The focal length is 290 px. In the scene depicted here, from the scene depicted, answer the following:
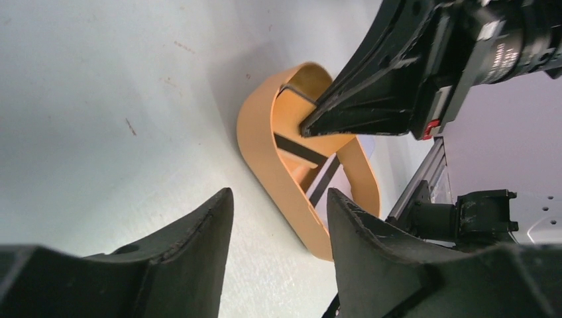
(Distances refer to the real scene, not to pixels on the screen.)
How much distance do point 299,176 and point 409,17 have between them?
15.8 cm

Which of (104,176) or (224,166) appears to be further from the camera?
(224,166)

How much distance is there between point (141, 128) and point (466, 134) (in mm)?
739

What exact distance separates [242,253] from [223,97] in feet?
0.395

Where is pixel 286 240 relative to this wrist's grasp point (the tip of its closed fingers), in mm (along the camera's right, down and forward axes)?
(5, 56, 110)

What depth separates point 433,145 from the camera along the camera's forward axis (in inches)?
26.83

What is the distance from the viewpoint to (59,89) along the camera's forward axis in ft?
0.456

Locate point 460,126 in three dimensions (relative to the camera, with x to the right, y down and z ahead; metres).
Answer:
(0.432, -0.080, 0.685)

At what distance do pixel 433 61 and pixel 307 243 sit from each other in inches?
6.98

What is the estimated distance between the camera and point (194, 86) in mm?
196

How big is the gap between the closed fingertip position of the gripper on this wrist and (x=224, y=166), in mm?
75

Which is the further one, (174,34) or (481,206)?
(481,206)

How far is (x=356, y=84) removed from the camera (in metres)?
0.189

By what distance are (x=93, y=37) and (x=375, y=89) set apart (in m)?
0.171

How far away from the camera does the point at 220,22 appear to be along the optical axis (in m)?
0.216

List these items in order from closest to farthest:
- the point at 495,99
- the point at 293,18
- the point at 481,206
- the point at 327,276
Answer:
the point at 293,18
the point at 327,276
the point at 481,206
the point at 495,99

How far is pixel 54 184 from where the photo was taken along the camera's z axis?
13.6 centimetres

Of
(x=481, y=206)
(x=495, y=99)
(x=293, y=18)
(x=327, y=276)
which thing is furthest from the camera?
(x=495, y=99)

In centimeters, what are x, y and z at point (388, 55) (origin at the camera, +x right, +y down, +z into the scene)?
(6.4, -6.3, 17.2)

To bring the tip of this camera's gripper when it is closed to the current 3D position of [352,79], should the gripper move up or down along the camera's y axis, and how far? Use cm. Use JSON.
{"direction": "up", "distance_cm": 7.2}

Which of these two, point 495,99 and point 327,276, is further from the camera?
point 495,99

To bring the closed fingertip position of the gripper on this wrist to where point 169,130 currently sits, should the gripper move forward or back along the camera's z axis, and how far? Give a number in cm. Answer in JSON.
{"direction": "forward", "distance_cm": 3.1}

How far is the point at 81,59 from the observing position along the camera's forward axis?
0.481 feet

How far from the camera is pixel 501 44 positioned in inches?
6.63

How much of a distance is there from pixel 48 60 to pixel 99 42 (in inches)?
1.07

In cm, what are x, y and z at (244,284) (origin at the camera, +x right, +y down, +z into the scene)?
(-2.9, 9.6, 21.9)

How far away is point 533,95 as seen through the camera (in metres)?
0.579
